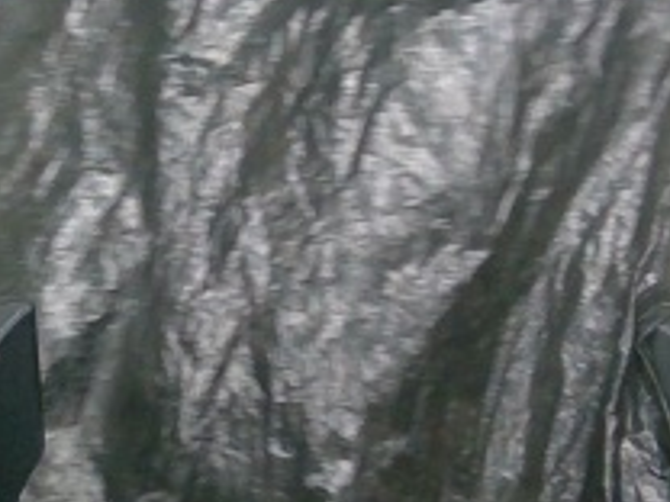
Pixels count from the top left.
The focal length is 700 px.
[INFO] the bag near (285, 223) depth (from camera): 4.9 inches.
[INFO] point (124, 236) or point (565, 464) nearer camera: Point (565, 464).
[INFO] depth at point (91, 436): 4.4 inches.
